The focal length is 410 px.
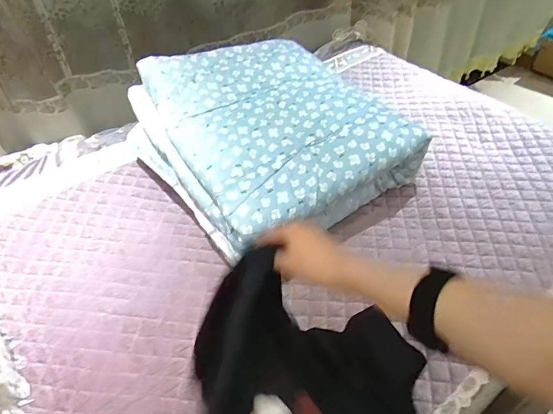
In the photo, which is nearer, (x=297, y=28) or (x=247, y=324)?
(x=247, y=324)

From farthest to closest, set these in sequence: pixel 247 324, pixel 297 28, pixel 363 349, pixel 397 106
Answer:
pixel 297 28 → pixel 397 106 → pixel 363 349 → pixel 247 324

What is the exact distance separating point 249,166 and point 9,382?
463 mm

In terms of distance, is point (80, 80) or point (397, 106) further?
point (397, 106)

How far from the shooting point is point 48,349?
2.067 feet

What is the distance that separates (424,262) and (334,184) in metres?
0.218

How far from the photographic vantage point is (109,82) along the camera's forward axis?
1.044m

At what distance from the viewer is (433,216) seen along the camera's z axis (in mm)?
817

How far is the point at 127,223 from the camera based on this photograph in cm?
80.3

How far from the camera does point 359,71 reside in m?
1.230

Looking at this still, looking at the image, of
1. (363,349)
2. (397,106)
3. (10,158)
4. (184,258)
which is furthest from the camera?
(397,106)

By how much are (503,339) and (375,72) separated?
1.096 meters

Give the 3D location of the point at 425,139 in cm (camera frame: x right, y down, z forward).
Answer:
(28.3, -12.8, 77.9)

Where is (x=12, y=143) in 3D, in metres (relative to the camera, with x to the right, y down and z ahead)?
(-0.655, -0.156, 1.019)

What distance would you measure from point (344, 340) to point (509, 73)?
2472 millimetres

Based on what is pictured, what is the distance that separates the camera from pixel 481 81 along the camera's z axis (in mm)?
2449

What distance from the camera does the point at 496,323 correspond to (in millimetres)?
276

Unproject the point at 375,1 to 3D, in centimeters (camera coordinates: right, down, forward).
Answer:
(32.7, -67.9, 135.6)

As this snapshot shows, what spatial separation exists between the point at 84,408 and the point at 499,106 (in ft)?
3.912

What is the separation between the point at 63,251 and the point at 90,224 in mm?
72

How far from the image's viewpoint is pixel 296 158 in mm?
703

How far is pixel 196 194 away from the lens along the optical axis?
70.4cm

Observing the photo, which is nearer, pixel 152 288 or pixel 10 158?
pixel 152 288
